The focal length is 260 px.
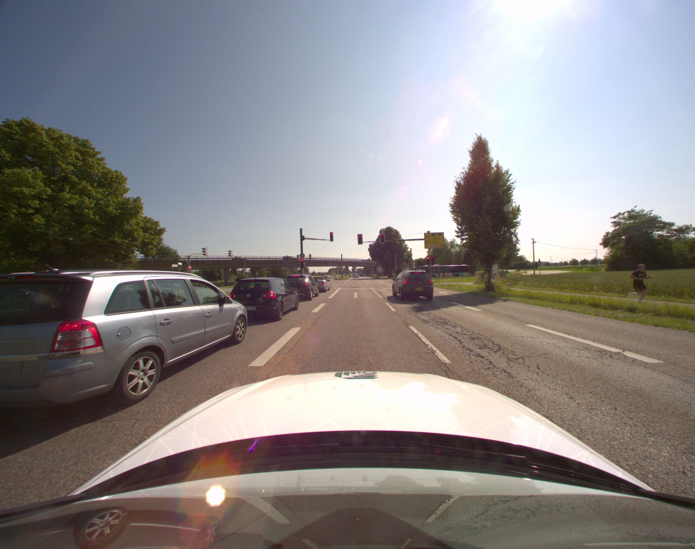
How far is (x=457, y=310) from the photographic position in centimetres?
1019

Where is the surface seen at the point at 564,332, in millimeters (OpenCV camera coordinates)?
(5202, 1432, 6382)

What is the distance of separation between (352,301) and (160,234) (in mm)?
23847

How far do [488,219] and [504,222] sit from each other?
2327 mm

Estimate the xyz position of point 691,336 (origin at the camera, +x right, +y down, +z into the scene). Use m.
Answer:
(7.56, 1.39, 5.80)

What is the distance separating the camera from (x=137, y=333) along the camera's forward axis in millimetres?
3219

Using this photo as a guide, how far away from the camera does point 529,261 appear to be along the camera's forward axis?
121 feet

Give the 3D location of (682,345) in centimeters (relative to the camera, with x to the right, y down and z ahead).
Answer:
(646, 140, 508)

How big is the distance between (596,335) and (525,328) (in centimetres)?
135

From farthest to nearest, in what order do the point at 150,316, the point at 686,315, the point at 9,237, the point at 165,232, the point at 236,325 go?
1. the point at 165,232
2. the point at 9,237
3. the point at 686,315
4. the point at 236,325
5. the point at 150,316

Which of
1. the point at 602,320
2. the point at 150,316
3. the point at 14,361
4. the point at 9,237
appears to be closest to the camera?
the point at 14,361

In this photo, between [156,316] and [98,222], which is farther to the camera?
[98,222]

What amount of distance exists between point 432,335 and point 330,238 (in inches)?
1075

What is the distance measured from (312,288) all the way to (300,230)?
15.4 metres

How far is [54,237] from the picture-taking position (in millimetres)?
19554

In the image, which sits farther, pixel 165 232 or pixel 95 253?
pixel 165 232

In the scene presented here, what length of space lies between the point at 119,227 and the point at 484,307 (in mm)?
27269

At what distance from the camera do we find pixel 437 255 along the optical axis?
223ft

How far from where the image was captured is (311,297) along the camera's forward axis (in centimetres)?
1544

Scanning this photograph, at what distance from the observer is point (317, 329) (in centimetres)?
712

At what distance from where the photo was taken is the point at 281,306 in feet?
29.5

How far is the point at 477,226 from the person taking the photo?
728 inches

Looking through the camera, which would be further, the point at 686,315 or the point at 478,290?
the point at 478,290
